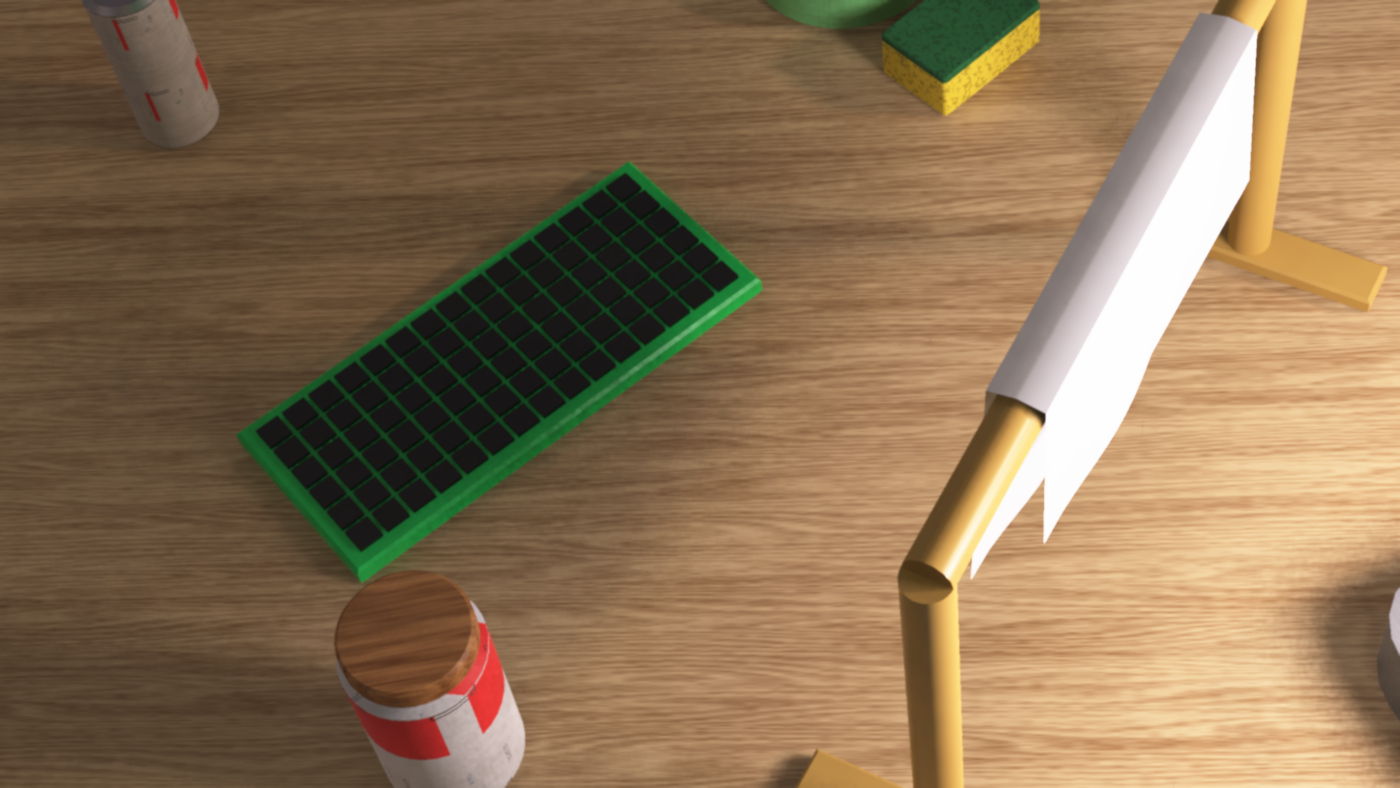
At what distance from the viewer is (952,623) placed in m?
1.031

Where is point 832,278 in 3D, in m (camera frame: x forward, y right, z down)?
(1.454, 0.081, -0.070)

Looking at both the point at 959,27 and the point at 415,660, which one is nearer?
the point at 415,660

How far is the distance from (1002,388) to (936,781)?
0.716 feet

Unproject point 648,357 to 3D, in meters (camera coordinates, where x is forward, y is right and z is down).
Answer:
(1.419, -0.031, -0.022)

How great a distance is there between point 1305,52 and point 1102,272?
0.510 m

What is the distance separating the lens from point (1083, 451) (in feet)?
3.698

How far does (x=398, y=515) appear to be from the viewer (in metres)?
1.372

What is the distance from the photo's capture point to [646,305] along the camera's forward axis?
56.67 inches

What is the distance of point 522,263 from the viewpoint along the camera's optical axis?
4.805 ft

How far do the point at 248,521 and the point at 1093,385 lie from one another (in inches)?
21.45

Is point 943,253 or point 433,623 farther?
point 943,253

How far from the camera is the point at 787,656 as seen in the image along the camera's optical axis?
4.310 feet

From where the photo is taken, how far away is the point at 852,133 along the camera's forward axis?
59.71 inches

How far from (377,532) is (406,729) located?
0.198 meters

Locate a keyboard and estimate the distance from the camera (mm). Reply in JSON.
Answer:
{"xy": [496, 368], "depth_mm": 1423}

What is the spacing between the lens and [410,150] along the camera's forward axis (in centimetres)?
154.8
